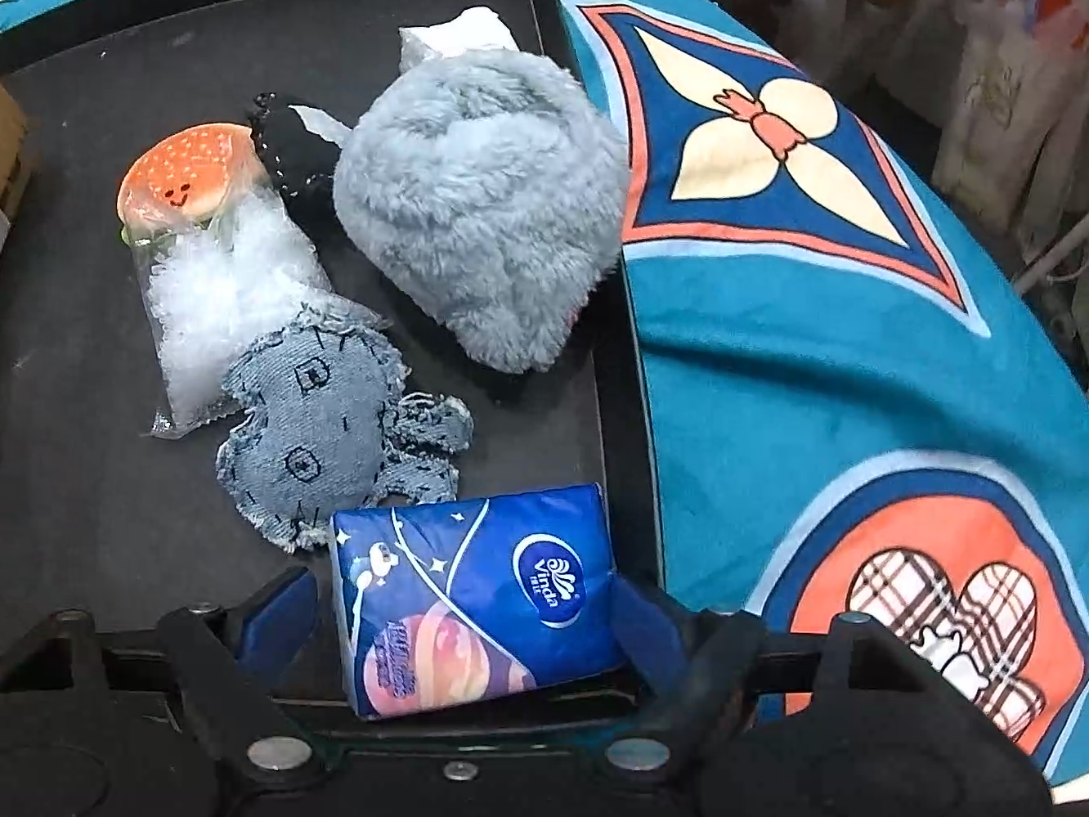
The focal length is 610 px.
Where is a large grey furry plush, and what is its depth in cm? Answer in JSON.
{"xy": [485, 212], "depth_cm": 13.7}
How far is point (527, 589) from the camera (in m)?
0.143
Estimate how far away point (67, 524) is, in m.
0.167
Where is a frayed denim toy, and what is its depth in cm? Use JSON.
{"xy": [321, 440], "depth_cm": 15.5}
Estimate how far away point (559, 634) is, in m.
0.141
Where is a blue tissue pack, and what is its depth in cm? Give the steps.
Pixel: (476, 599)
Edges: (464, 500), (488, 699)
Size in the image = sqrt((488 - 464)**2 + (699 - 500)**2) = 200 px
Physical size ~ 5.0 cm
Distance = focal length * physical size / size in the image = 610 * 5.0 / 200 = 15.2 cm
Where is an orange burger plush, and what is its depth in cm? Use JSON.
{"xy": [194, 174], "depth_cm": 17.8}
